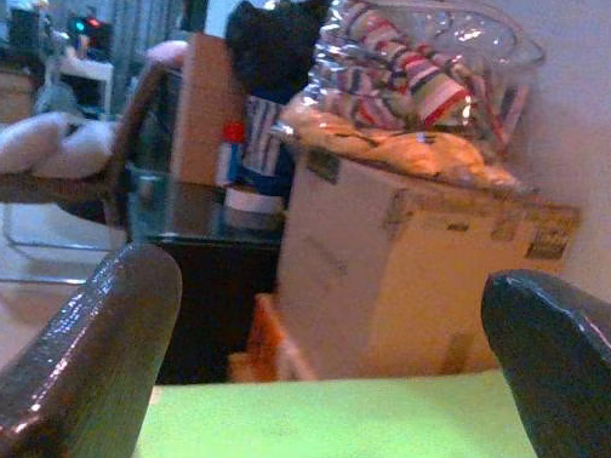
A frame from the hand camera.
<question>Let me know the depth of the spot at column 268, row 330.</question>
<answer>93.6 cm</answer>
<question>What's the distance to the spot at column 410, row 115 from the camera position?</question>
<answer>70.2 cm</answer>
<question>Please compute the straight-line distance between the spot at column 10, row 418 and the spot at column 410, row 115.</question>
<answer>69.7 cm</answer>
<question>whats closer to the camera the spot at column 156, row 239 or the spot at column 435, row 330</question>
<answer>The spot at column 435, row 330</answer>
